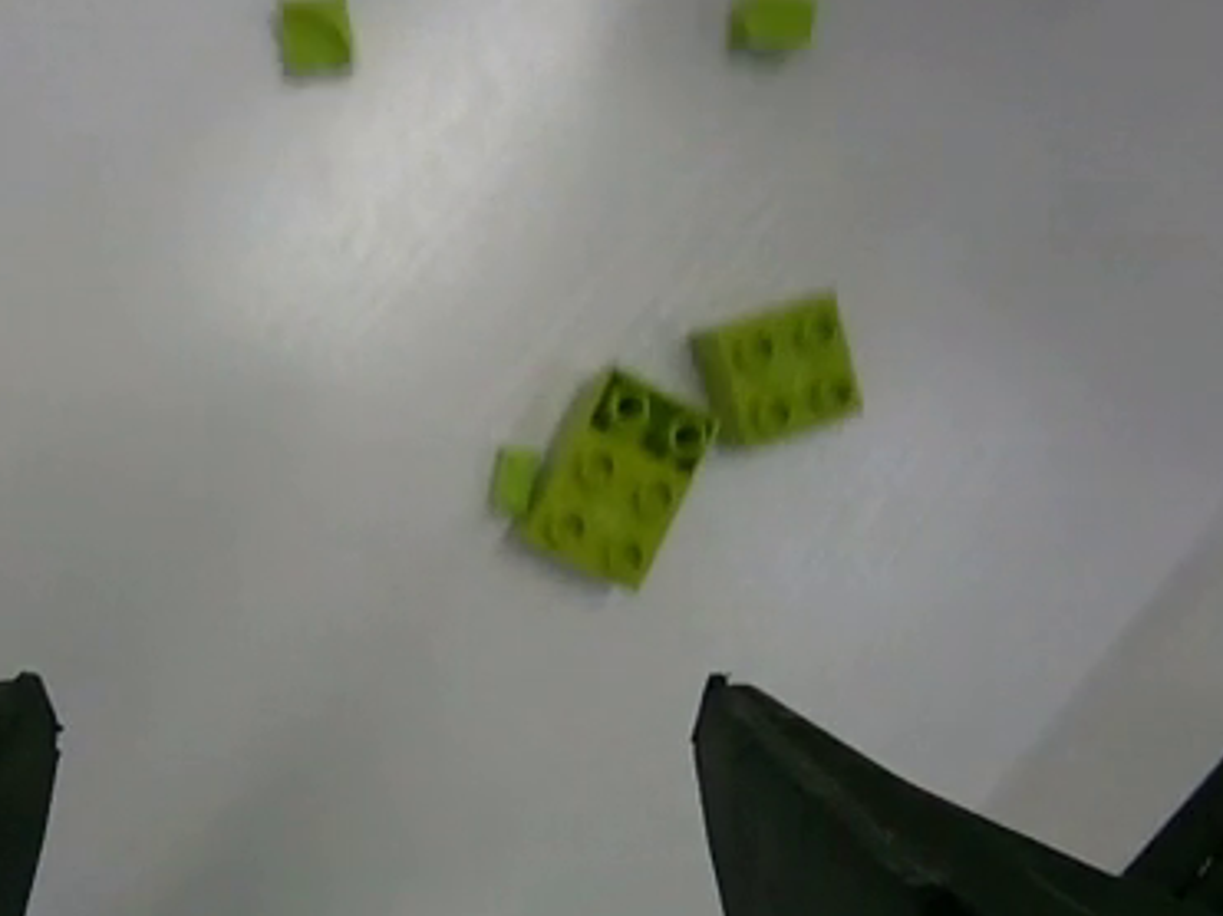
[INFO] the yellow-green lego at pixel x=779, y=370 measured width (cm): 3
